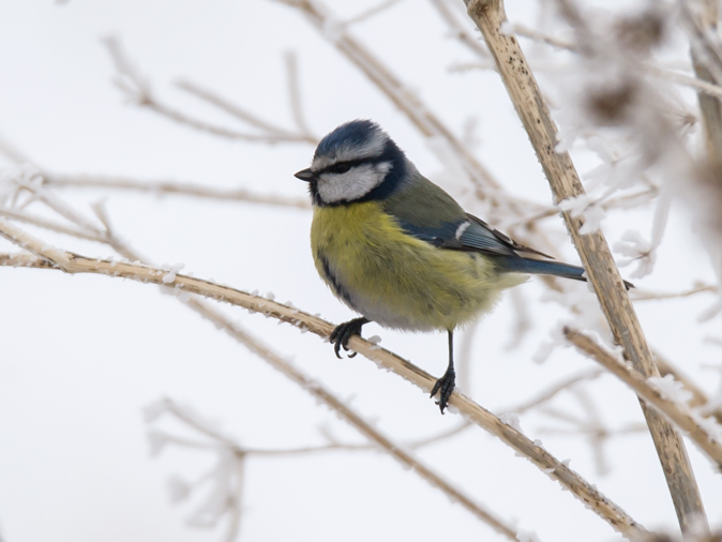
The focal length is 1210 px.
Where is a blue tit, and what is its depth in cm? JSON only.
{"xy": [405, 244], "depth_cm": 35.1}
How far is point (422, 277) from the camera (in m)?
0.347
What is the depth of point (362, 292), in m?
0.347
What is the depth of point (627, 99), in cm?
16.4
